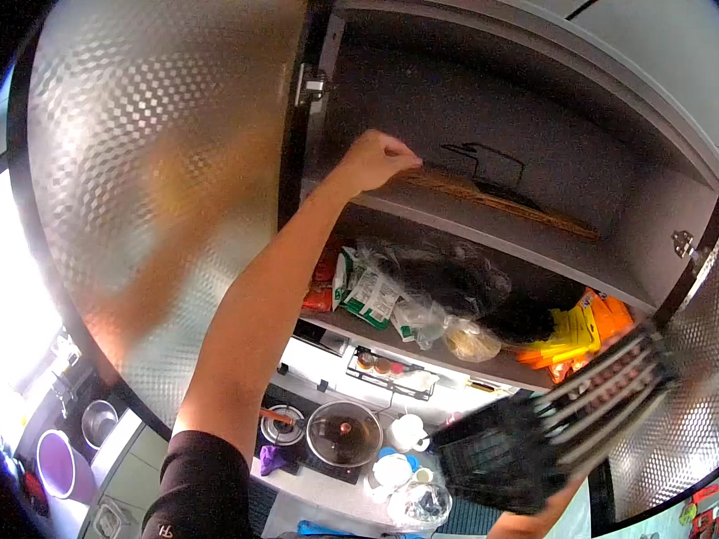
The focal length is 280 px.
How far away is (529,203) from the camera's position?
473 mm

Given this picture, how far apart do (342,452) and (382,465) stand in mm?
266

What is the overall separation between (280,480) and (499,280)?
4.032 feet

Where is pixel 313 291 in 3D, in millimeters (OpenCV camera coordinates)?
(-101, 48, 597)

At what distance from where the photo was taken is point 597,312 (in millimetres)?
459

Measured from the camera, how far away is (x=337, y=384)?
1337 mm

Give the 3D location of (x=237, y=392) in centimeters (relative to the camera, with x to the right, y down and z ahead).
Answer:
(-11.4, 11.1, 21.9)

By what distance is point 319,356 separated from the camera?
150.3 cm

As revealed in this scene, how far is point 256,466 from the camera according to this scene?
967 millimetres

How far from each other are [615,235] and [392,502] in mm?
1202

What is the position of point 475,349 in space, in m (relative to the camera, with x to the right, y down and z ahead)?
(0.234, 0.163, 0.511)

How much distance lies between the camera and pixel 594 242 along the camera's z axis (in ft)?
1.486

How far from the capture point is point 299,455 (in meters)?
1.028

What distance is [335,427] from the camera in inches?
45.72

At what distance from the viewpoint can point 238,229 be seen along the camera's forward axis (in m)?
0.478

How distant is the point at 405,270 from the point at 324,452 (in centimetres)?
96.4
